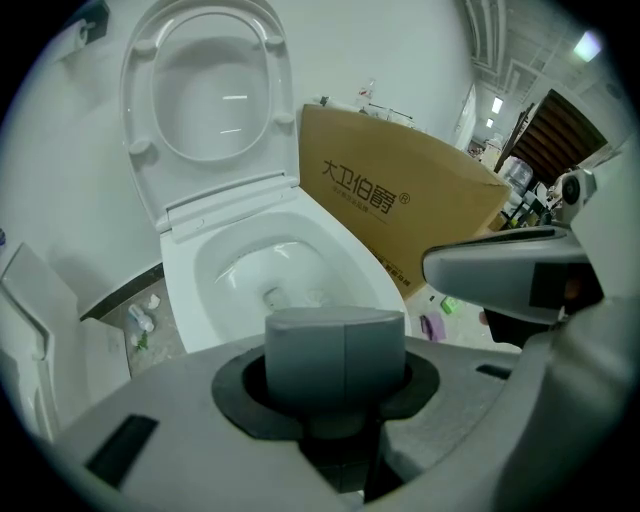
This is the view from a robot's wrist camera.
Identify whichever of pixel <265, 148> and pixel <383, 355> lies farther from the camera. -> pixel <265, 148>
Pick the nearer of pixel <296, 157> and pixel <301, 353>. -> pixel <301, 353>
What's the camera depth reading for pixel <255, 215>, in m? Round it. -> 0.33 meters
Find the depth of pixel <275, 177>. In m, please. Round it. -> 0.38 meters
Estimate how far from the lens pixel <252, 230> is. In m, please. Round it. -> 0.35 meters
